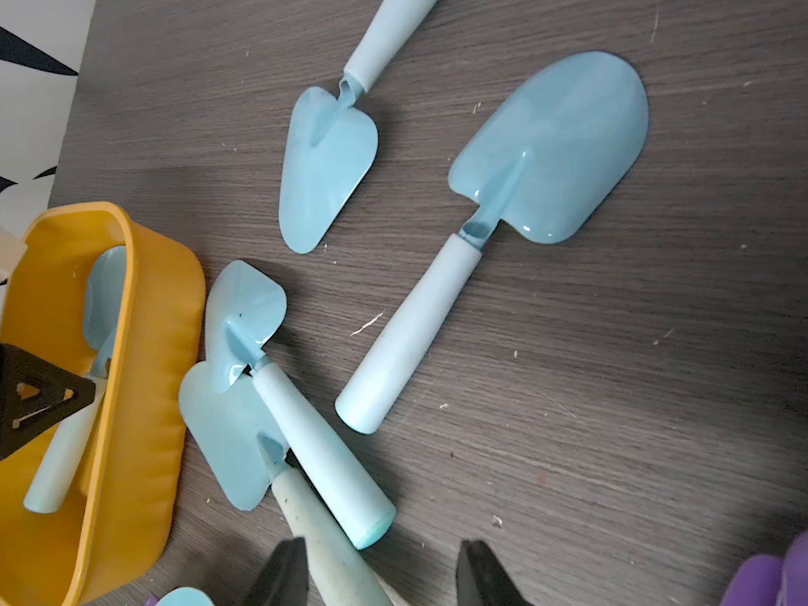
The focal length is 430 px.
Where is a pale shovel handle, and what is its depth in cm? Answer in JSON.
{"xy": [354, 497], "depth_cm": 20.3}
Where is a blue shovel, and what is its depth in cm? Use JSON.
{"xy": [557, 147], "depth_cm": 18.2}
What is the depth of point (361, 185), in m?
0.258
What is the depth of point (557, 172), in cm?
18.1
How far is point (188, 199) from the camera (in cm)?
33.9
